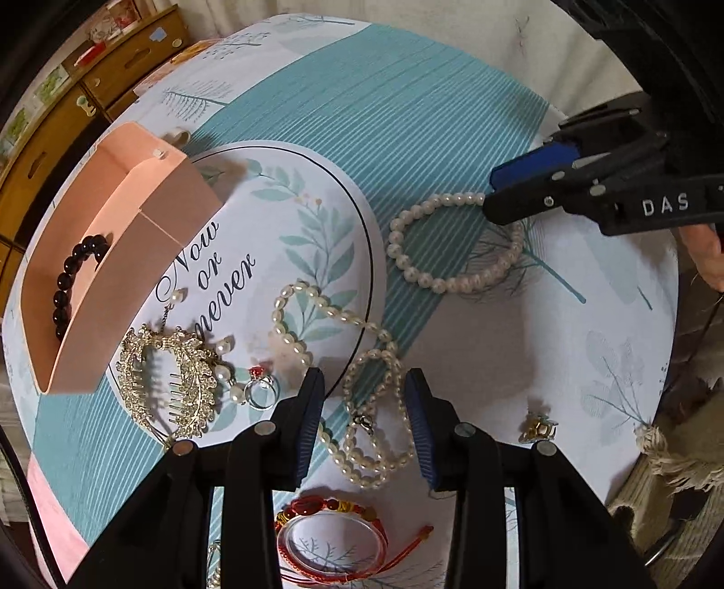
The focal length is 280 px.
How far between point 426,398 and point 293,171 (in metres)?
0.147

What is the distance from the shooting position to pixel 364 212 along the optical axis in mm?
148

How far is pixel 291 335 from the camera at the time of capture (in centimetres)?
13.3

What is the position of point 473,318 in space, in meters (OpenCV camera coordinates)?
(0.059, 0.005, 0.136)

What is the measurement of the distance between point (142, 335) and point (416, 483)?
16.8cm

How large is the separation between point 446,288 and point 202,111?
25.2cm

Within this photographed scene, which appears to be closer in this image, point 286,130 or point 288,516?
point 288,516

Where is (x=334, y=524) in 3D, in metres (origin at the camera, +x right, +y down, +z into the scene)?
(-0.014, 0.112, 0.112)

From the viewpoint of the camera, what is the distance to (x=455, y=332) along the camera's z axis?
135mm

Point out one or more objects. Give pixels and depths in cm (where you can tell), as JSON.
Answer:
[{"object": "pink box", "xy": [135, 253], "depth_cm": 11.1}, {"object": "red-stone ring", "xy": [260, 389]}, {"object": "gold hair comb", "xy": [172, 385], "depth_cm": 12.7}, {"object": "red cord bracelet", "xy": [335, 539]}, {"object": "black bead bracelet", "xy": [68, 281]}, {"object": "small gold earring", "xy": [538, 428], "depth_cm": 11.5}]

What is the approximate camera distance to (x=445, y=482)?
6.2 centimetres

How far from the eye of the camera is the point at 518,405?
4.97 inches

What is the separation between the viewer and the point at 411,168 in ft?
0.511

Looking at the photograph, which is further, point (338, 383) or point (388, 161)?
point (388, 161)

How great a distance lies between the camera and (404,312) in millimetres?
137

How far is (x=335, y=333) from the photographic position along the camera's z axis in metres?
0.134

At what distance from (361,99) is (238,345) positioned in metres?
0.195

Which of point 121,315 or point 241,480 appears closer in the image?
point 241,480
